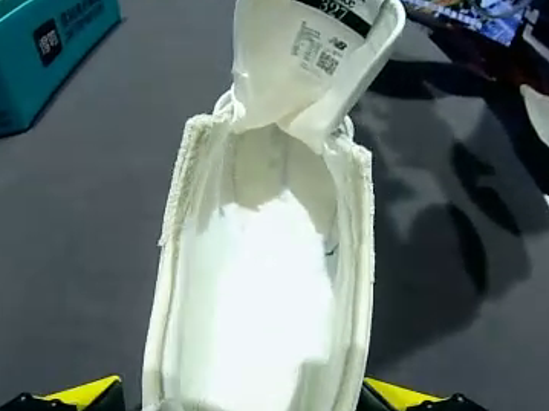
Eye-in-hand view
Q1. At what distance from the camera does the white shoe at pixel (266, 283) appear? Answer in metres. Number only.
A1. 0.19

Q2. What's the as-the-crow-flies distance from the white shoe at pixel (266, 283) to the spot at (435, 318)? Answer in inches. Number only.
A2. 5

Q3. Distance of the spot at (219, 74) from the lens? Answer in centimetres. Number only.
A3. 36

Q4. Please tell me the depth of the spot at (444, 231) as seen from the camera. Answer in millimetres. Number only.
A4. 239

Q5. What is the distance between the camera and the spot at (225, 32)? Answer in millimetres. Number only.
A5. 448

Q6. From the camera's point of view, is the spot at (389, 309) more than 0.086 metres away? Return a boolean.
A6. true

